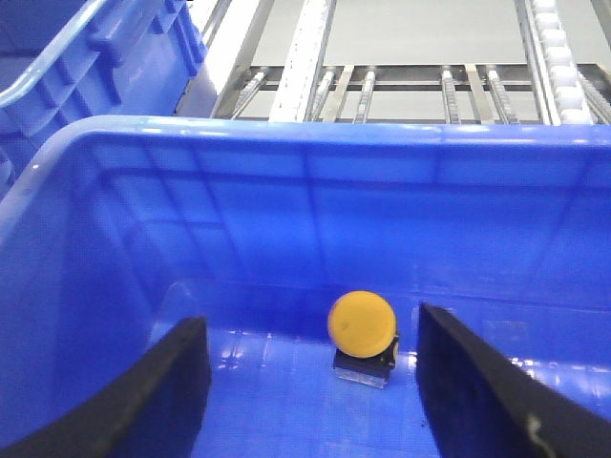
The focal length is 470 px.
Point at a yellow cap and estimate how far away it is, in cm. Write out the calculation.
Pixel: (361, 323)
Endpoints: (327, 324), (395, 324)
Size in the image = 395 - 327 = 68 px
Physical size ~ 3.8 cm
Distance from the camera = focal length * physical size / size in the image = 470 * 3.8 / 68 = 26.3 cm
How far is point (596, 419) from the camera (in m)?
0.068
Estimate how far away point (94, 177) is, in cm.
28.2
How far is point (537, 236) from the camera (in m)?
0.276
